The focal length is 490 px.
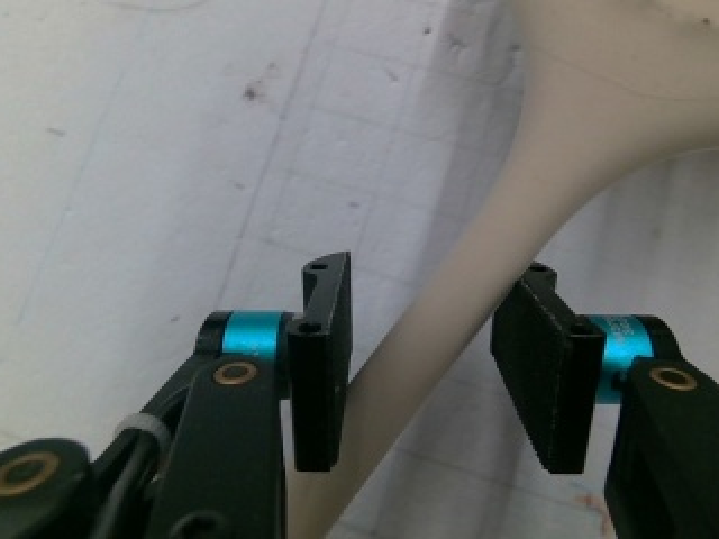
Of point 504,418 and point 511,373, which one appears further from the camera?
point 504,418

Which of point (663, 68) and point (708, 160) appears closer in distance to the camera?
point (663, 68)

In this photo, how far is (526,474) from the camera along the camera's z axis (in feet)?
0.37

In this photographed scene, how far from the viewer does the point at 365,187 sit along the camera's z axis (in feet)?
0.42

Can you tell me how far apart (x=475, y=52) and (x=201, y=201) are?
85mm

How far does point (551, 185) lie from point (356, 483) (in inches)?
2.62

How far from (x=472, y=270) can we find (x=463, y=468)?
0.05 m

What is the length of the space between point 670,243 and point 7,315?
0.563ft

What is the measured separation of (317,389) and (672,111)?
0.08m

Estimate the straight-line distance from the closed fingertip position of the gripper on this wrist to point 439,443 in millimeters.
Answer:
34

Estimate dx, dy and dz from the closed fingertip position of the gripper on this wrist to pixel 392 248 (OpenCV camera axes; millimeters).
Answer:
(-6, -13, 11)

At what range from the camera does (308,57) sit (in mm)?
137

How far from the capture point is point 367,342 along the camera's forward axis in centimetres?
12.0

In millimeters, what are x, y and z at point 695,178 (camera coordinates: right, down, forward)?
(86, -23, 121)

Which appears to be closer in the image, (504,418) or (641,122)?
(641,122)

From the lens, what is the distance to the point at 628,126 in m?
0.09

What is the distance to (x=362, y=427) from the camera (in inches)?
3.57

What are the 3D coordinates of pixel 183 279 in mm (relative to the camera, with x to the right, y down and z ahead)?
(-46, 3, 128)

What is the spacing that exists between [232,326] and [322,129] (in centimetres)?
7.3

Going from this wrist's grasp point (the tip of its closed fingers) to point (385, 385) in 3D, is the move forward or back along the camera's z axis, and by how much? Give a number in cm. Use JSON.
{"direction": "back", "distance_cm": 2.4}

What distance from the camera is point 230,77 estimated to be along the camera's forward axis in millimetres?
138

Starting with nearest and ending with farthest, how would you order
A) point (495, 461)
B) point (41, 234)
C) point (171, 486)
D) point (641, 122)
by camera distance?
point (171, 486) → point (641, 122) → point (495, 461) → point (41, 234)

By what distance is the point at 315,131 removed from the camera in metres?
0.13

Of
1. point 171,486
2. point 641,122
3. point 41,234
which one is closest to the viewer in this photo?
point 171,486

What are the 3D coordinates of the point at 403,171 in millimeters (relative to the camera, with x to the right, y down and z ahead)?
(12, -26, 128)

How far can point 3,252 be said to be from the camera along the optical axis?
0.441ft

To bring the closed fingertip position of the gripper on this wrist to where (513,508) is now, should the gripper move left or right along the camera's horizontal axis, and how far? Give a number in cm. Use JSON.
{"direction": "right", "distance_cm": 2.2}
